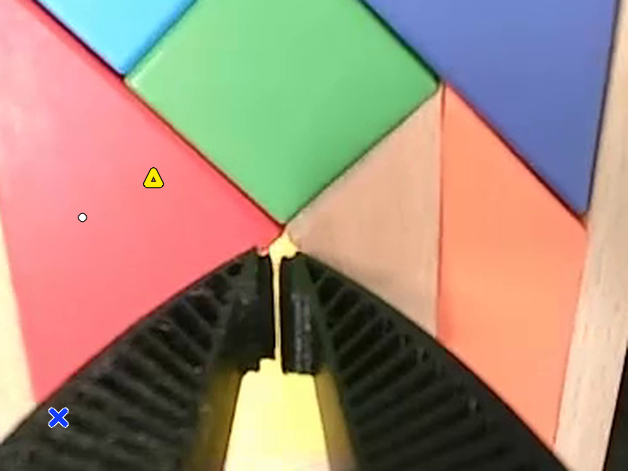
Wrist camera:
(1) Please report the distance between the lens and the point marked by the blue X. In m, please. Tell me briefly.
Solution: 0.10 m or so.
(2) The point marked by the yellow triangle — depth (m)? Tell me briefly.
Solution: Roughly 0.13 m.
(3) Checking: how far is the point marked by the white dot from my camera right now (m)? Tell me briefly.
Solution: Estimated at 0.14 m.
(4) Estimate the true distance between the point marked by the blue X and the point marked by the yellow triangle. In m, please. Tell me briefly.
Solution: Close to 0.05 m.
